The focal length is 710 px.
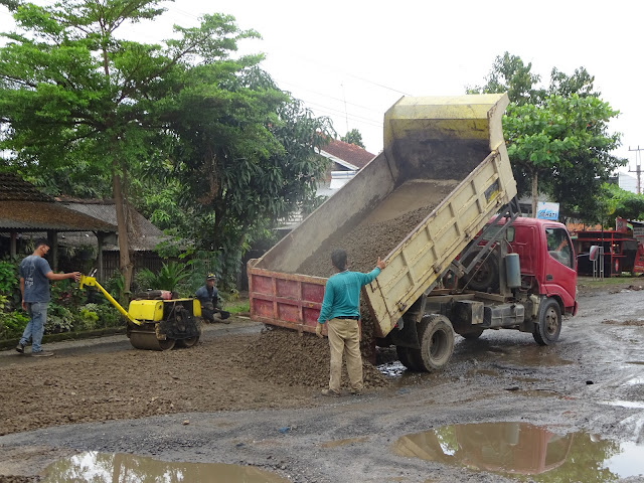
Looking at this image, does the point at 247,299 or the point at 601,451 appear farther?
the point at 247,299

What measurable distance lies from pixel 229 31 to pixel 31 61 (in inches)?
139

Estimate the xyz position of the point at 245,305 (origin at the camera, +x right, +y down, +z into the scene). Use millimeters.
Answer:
(-1864, 1547, 17094)

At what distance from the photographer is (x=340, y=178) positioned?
99.4 ft

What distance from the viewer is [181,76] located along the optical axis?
41.0 feet

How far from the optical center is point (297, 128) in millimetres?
16578

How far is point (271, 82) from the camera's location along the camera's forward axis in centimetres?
1627

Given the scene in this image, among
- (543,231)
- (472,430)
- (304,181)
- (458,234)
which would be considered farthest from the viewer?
(304,181)

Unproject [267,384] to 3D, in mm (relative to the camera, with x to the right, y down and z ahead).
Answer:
(-655, 1713, 8438)

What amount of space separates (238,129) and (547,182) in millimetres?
16315

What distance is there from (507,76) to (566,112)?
18.7 ft

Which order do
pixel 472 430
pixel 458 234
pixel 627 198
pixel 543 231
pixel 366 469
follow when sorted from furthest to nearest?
pixel 627 198 → pixel 543 231 → pixel 458 234 → pixel 472 430 → pixel 366 469

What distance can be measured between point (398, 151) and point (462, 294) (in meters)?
2.54

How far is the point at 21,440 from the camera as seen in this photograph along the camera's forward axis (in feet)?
19.8

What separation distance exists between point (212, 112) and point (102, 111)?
192cm

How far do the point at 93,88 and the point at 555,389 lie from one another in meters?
8.81

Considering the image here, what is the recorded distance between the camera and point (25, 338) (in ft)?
34.2

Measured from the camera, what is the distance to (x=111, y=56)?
12484mm

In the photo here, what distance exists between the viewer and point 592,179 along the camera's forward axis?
26500 mm

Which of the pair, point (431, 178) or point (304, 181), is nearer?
point (431, 178)

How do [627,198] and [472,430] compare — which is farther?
[627,198]

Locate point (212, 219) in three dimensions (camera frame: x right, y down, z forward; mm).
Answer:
(-2711, -537, 17531)

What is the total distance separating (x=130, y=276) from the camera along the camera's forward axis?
1374 centimetres
